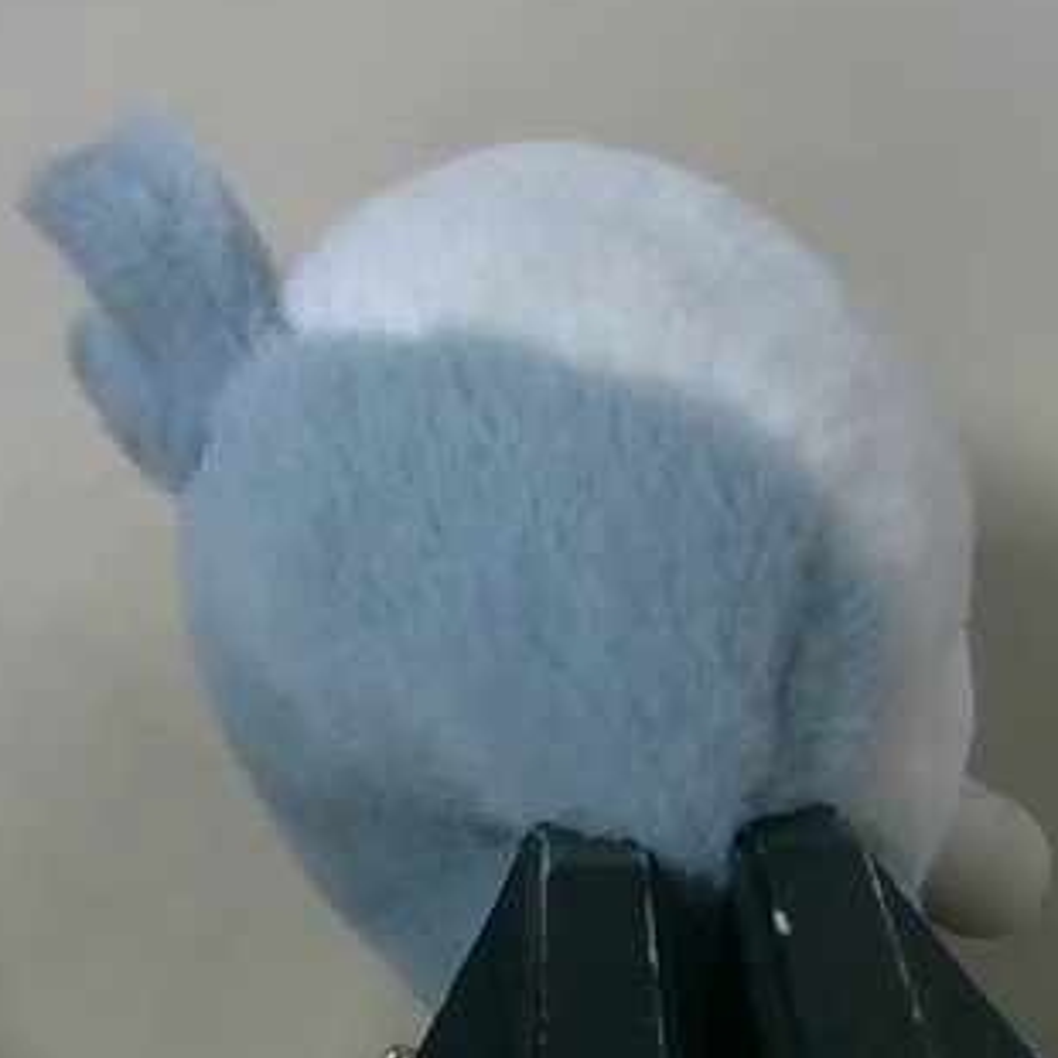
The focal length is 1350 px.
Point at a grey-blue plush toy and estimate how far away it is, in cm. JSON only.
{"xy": [578, 510], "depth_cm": 8.8}
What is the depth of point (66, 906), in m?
0.166
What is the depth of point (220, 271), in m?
0.097
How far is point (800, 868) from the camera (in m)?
0.081
